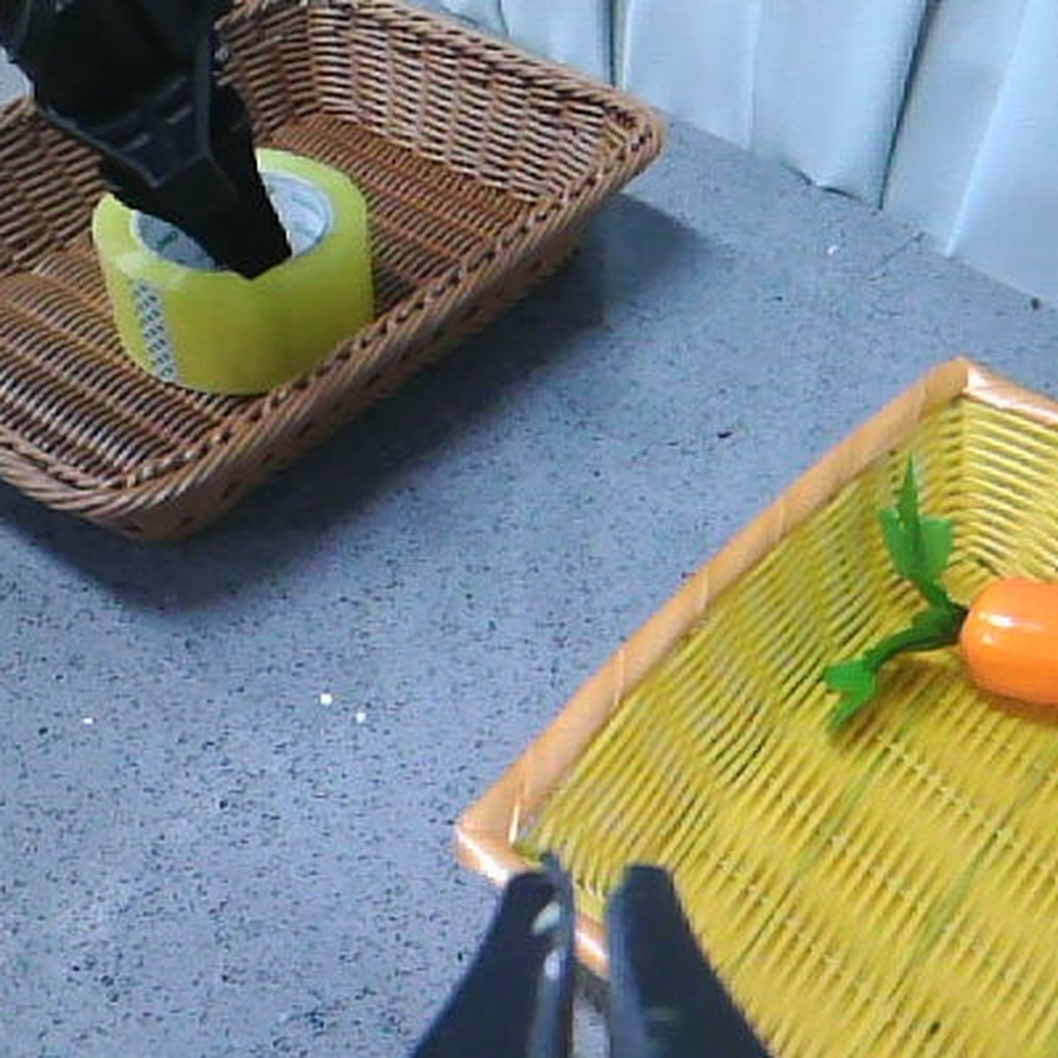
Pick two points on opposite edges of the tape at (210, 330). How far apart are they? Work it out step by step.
True size: about 10.6 cm
Edges: (115, 314), (369, 239)
Apparent size = sqrt((369 - 115)^2 + (314 - 239)^2) = 265 px
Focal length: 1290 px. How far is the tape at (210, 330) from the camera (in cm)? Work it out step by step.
Distance = focal length * true size / apparent size = 1290 * 10.6 / 265 = 51.6 cm
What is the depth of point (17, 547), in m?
0.497
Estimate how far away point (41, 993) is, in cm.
38.2
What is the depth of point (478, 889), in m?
0.411
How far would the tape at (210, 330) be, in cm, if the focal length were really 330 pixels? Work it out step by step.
Distance = focal length * true size / apparent size = 330 * 10.6 / 265 = 13.2 cm
